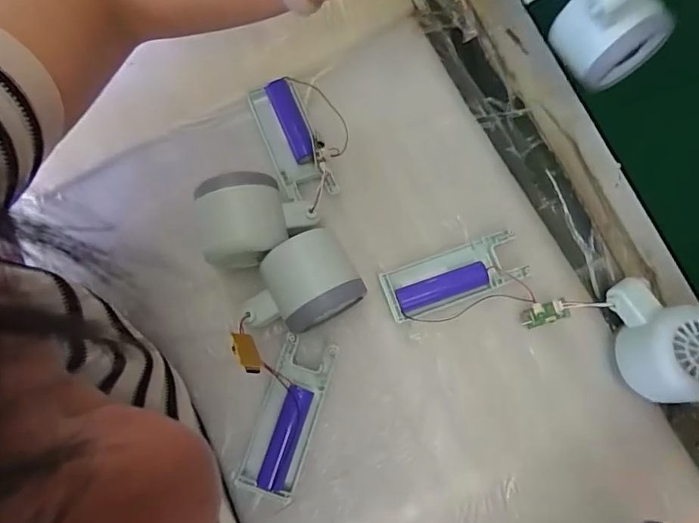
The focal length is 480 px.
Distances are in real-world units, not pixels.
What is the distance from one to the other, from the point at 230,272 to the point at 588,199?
27.5 centimetres

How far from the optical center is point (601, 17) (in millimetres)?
297

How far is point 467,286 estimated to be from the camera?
336 mm

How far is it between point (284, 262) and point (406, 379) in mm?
118

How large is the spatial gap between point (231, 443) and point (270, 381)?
0.159 feet

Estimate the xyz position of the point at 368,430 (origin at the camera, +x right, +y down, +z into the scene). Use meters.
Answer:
(0.013, 0.116, 0.326)

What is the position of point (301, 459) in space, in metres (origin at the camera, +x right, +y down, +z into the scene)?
(-0.032, 0.132, 0.318)

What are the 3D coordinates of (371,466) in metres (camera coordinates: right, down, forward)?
(0.015, 0.138, 0.321)

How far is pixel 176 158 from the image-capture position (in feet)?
1.21

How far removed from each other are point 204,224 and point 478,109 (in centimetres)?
23.1

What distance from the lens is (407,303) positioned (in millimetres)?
333

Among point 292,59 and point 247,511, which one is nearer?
point 247,511

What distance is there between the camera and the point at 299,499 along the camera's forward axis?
0.31 metres

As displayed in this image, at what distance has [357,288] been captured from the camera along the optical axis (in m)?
0.31

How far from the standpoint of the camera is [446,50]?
1.276 ft

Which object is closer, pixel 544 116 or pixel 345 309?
pixel 345 309

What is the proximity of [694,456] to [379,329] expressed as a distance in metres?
0.23

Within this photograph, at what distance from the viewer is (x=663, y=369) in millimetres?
290

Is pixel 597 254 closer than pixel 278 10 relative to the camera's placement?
No

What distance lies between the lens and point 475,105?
0.38 metres

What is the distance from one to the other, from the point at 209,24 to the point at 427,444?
31.8 cm
